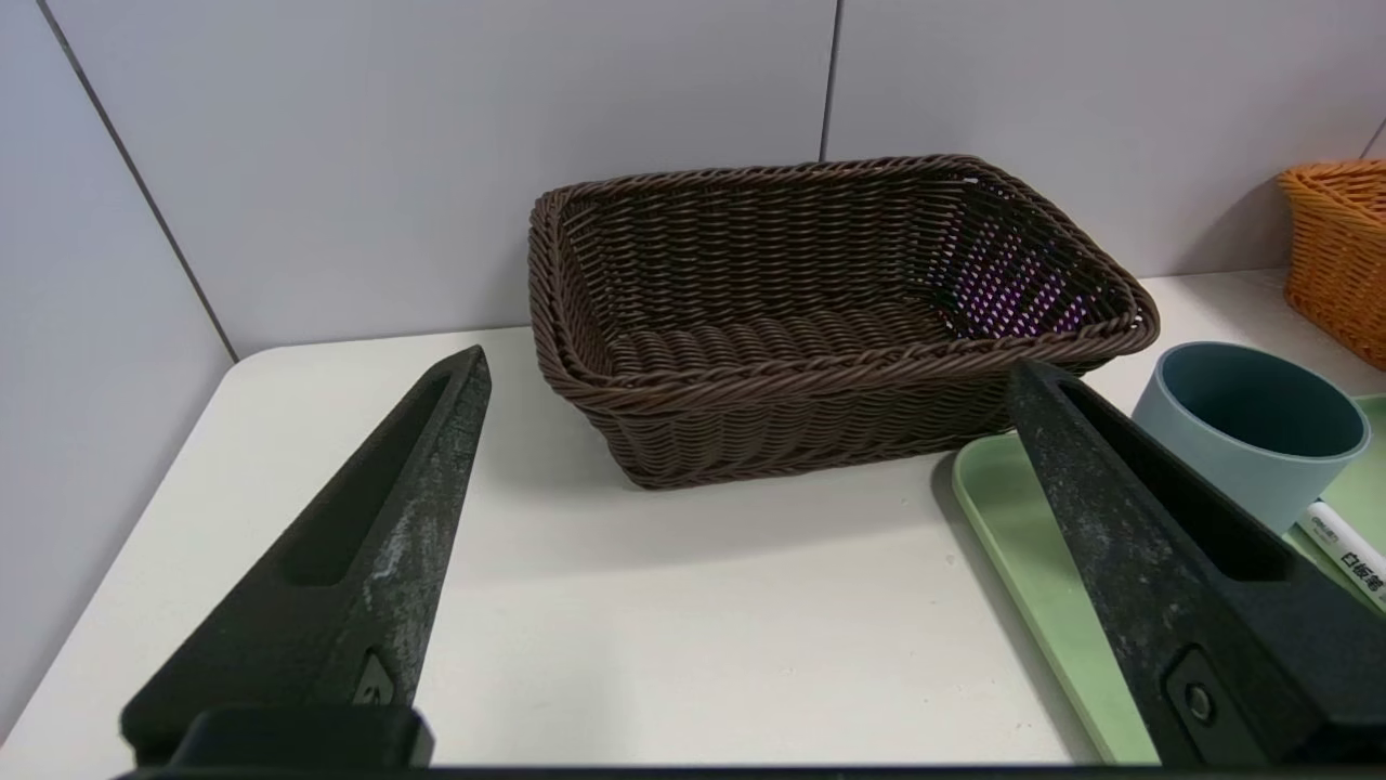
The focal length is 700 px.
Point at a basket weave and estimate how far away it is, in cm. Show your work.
Pixel: (1316, 182)
Opposite edges: (1332, 164), (1332, 335)
Apparent size = 335 - 164 = 171 px
Real size ≈ 12.1 cm
Distance from the camera = focal length × real size / apparent size = 700 × 12.1 / 171 = 49.5 cm
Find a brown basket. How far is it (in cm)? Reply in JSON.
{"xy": [786, 312], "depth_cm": 48.0}
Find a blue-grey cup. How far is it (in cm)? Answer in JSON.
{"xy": [1239, 410], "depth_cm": 30.2}
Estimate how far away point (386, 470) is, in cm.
9.0
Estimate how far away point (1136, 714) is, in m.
0.277
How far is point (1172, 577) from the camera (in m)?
0.080
